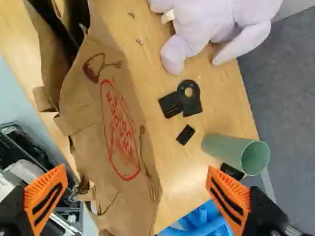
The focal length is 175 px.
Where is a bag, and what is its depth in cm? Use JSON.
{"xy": [108, 111], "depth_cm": 29.1}
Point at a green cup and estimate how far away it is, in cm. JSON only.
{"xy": [238, 154], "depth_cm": 41.8}
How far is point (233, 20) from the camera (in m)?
0.415
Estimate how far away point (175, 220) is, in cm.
58.1
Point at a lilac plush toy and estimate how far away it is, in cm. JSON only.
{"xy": [220, 5], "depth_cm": 38.0}
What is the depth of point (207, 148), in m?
0.545
